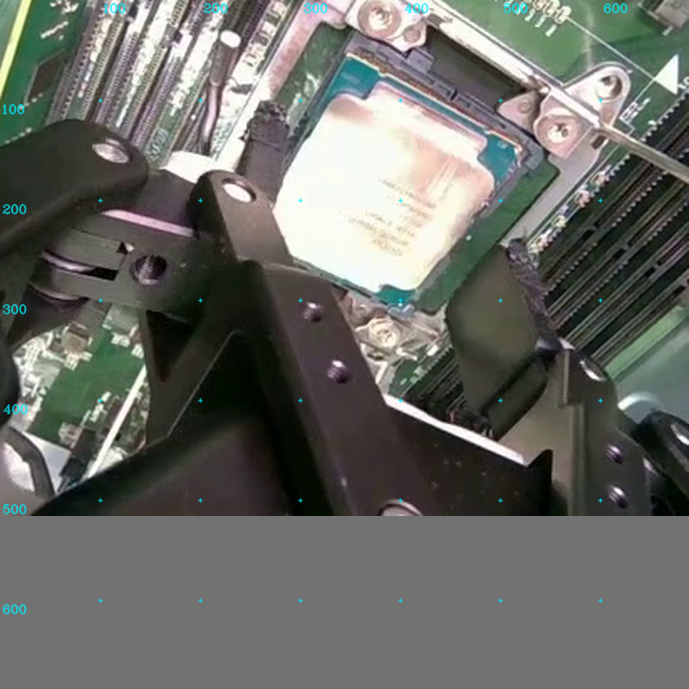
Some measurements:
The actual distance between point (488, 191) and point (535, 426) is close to 6.4 cm.
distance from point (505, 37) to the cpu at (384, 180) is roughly 4.0 cm
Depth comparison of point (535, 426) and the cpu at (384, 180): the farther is the cpu at (384, 180).
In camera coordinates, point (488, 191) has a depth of 15.5 cm.
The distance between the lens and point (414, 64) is 14.3 cm.
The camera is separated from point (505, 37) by 14.1 cm.
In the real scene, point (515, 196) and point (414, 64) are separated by 4.2 cm, point to point.
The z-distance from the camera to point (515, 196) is 16.1 cm.
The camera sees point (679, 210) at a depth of 16.2 cm.
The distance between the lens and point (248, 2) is 13.8 cm.
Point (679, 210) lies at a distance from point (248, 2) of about 11.2 cm.
